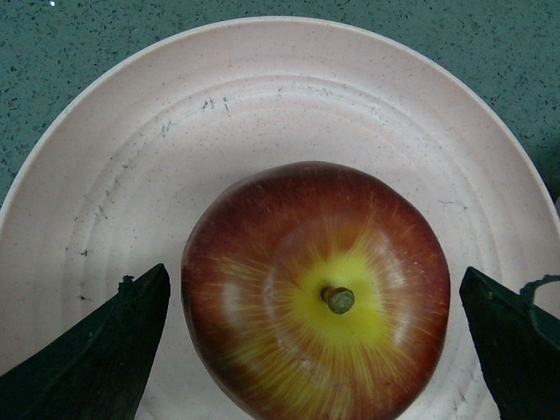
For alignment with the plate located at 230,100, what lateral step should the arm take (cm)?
3.2 to the left
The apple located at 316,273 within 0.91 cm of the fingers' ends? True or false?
false
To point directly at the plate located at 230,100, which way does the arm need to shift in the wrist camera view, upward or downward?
up
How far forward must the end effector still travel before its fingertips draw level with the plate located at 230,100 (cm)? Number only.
8.5
